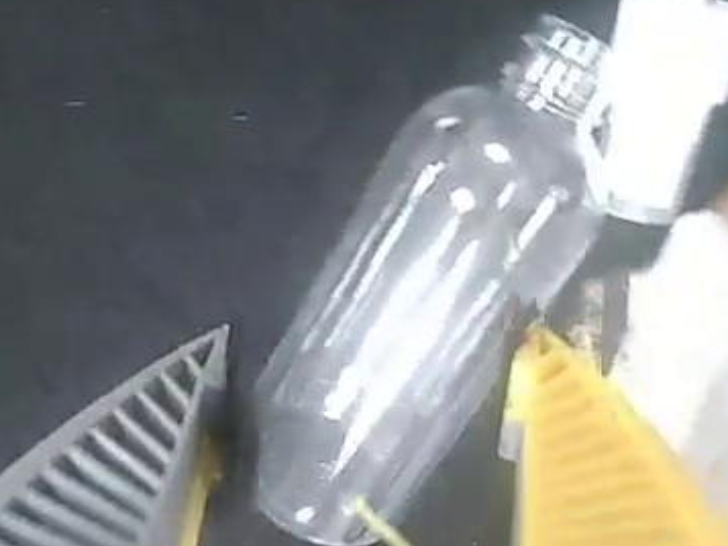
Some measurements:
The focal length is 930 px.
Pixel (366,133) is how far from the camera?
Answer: 19.6 centimetres
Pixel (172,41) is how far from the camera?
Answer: 19.2 centimetres
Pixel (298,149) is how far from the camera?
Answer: 19.9 centimetres
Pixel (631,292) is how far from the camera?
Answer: 20.0 centimetres
